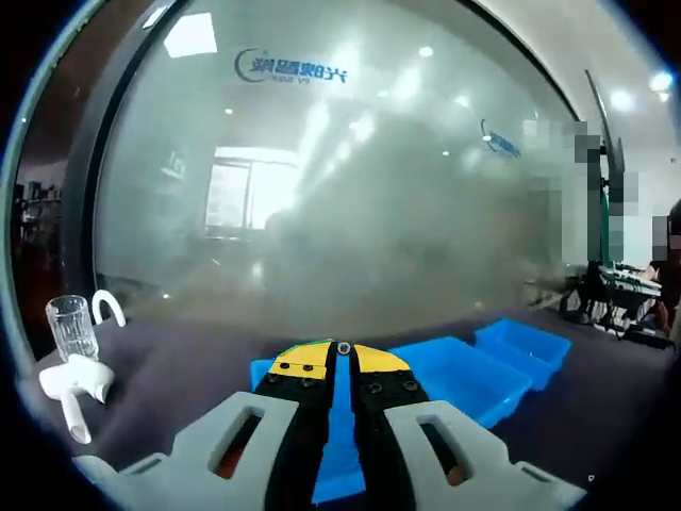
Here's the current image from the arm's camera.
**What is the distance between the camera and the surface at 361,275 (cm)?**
The depth is 42.2 cm.

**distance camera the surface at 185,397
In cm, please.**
It's roughly 16.2 cm from the lens.

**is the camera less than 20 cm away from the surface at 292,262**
no

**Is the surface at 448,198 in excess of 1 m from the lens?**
no

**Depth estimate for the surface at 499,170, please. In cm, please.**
It's roughly 53.6 cm from the lens.

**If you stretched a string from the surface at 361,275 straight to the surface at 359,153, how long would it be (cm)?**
Estimated: 22.9 cm.

